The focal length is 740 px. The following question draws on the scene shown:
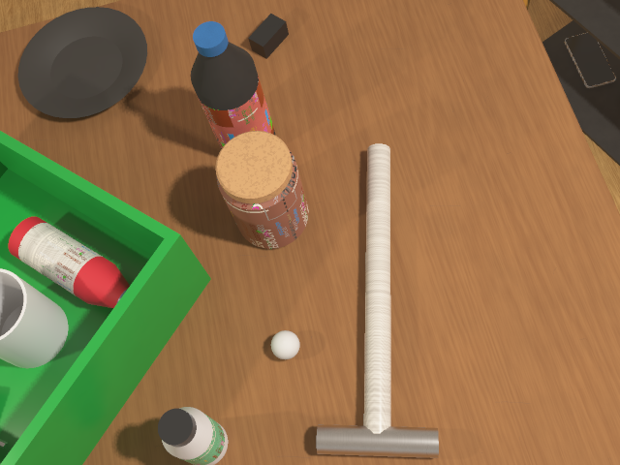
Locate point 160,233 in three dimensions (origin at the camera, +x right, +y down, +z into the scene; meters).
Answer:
(-0.136, 0.001, 0.670)

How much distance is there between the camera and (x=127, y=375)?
27.92 inches

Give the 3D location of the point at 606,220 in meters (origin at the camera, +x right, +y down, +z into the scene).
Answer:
(0.302, -0.012, 0.754)

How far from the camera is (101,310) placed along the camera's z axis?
77.4cm

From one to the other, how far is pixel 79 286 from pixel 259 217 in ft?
0.65

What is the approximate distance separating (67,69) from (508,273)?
1.892ft

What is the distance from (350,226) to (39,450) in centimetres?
37.0

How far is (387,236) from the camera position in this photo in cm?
75.2

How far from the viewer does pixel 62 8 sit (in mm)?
2136

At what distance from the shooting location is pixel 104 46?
2.990ft

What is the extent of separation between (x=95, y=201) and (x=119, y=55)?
0.27 meters

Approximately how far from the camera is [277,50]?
2.901 feet

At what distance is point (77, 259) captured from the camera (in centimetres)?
74.7

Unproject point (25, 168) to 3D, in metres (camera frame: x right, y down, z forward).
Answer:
(-0.301, -0.068, 0.777)

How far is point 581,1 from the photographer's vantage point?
1.57 meters

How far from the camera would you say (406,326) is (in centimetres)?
73.4

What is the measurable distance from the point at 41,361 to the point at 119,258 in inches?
5.24
